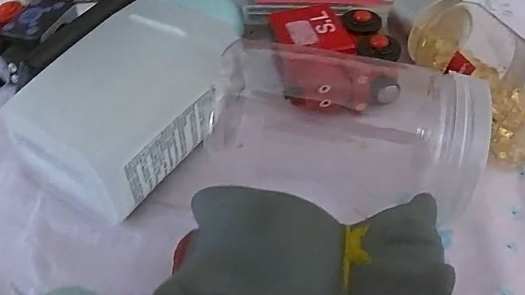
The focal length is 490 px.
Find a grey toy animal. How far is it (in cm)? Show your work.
Pixel: (303, 275)
Edges: (173, 270), (454, 285)
Apparent span = √((454 − 173)² + (285 − 270)²) = 281 px
Real span ≈ 7.3 cm
Distance = focal length × real span / apparent span = 490 × 7.3 / 281 = 12.7 cm
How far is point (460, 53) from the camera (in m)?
0.183
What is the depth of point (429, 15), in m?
0.202
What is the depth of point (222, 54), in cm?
17.6
